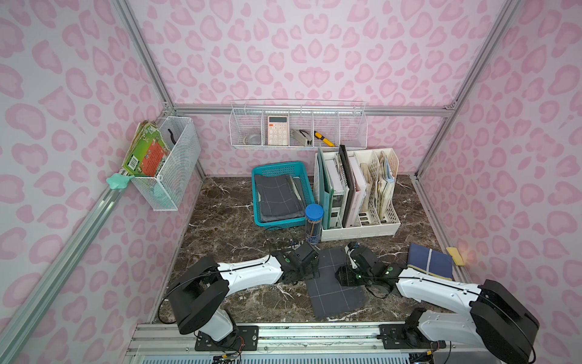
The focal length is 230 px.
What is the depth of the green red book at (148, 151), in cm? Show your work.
Real span ≈ 17.0 cm
Opposite edges: (139, 175), (158, 127)
Apparent span = √((158 - 139)² + (175 - 127)²) = 52 px
Distance from the camera = focal length · real span / apparent span = 230 · 17.0 / 52 = 75.2 cm
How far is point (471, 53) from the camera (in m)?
0.824
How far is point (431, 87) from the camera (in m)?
0.916
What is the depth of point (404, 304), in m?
0.817
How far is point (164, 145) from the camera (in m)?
0.826
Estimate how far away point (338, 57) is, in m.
0.843
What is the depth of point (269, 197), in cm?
106.5
